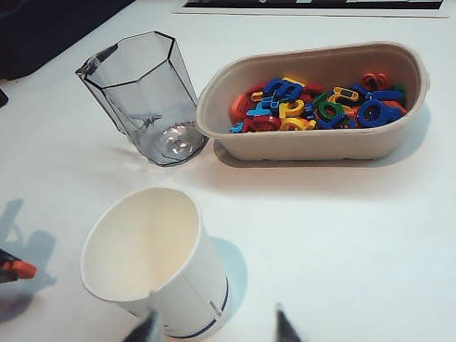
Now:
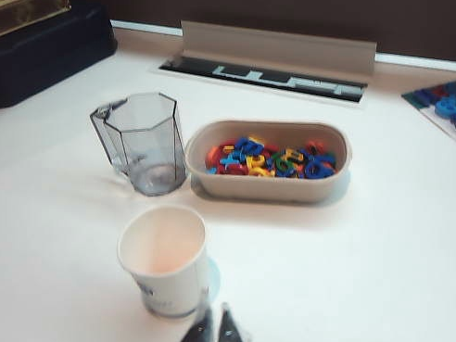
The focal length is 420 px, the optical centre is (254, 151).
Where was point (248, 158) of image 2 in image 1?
[282, 106]
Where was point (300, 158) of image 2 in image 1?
[354, 98]
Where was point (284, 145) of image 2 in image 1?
[331, 81]
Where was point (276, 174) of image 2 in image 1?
[318, 125]
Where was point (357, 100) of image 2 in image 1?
[437, 7]
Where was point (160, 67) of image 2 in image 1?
[186, 5]
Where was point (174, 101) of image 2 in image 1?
[172, 39]
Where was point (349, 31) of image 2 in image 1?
out of view
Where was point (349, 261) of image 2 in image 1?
[432, 245]
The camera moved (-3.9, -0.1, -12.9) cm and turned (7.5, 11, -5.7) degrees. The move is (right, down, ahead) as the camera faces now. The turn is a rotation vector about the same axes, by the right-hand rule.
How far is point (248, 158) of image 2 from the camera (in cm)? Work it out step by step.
Same point in image 1: (282, 106)
Lens distortion: small
With the camera's turn undone = (282, 106) rotated by (-7.5, -11, 5.7) degrees = (203, 160)
Shift in x = 203 - 248 = -45 px
Pixels from centre = 203 - 254 = -51 px
Depth = (focal length * move right - pixels from centre * move ahead) / shift = (420 * (-3.9) - (-51) * (-12.9)) / (-45) = (-1638 - 657.9) / (-45) = -2295.9 / (-45) = 51.0 cm
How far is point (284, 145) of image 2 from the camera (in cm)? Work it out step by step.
Same point in image 1: (331, 81)
Lens distortion: small
With the camera's turn undone = (331, 81) rotated by (-7.5, -11, 5.7) degrees = (253, 141)
Shift in x = 253 - 284 = -31 px
Pixels from centre = 253 - 254 = -1 px
Depth = (focal length * move right - pixels from centre * move ahead) / shift = (420 * (-3.9) - (-1) * (-12.9)) / (-31) = (-1638 - 12.9) / (-31) = -1650.9 / (-31) = 53.3 cm
